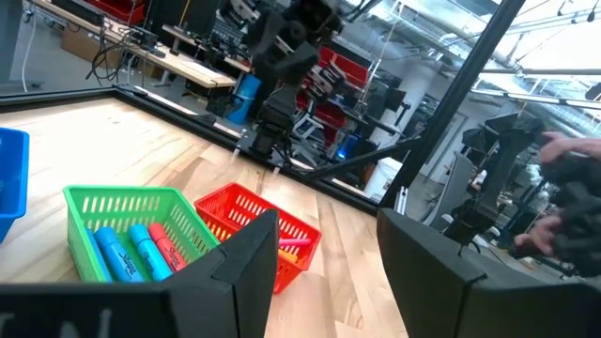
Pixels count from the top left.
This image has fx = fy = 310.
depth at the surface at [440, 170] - 456.7 centimeters
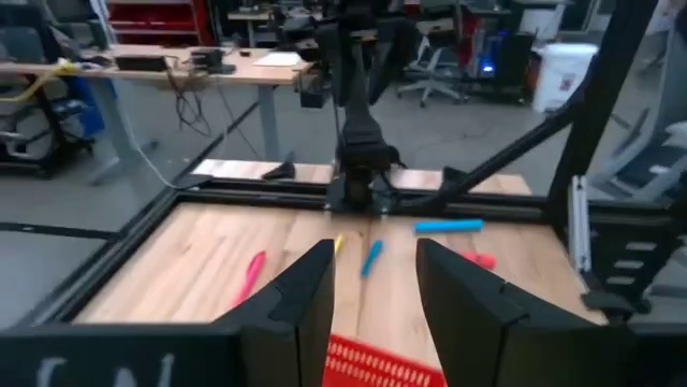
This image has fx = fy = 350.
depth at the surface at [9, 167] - 251.2 centimeters
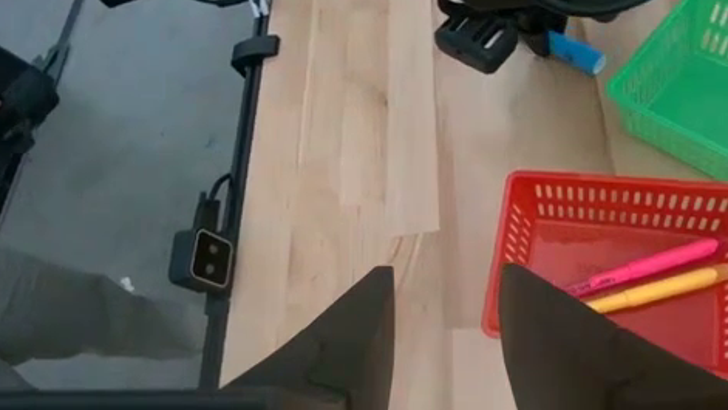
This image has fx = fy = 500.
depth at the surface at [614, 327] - 7.2 centimeters
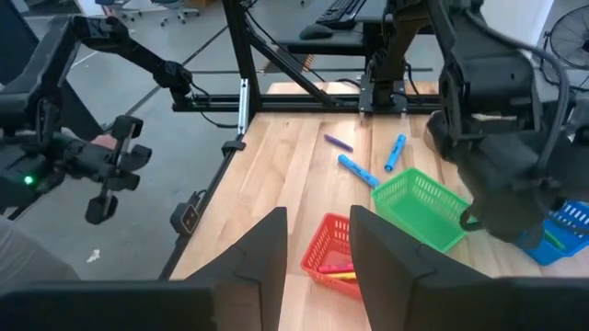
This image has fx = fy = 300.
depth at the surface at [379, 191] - 53.7 centimeters
